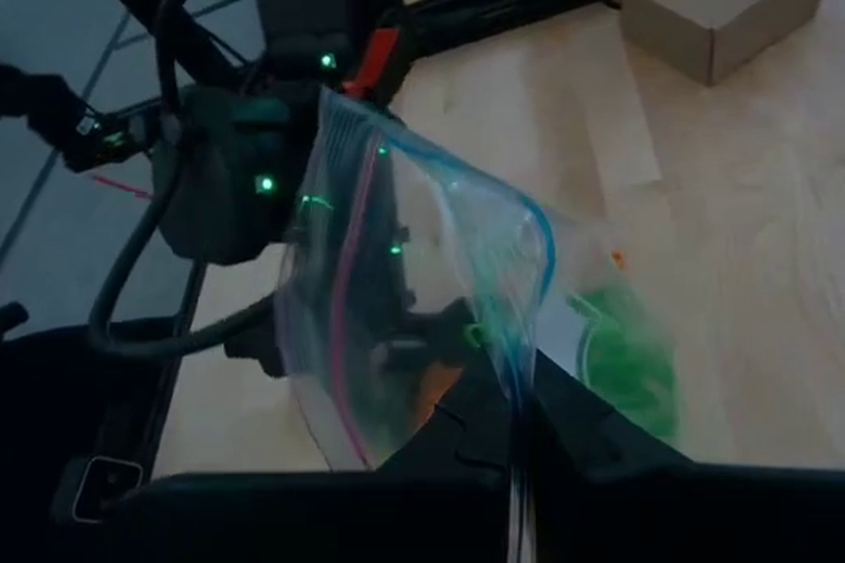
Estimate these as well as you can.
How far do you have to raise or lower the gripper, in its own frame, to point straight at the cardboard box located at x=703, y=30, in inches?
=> 3.7 in up
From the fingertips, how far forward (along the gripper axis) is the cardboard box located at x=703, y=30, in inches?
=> 12.2 in
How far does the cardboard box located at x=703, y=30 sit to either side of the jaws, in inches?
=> 6.6 in to the right
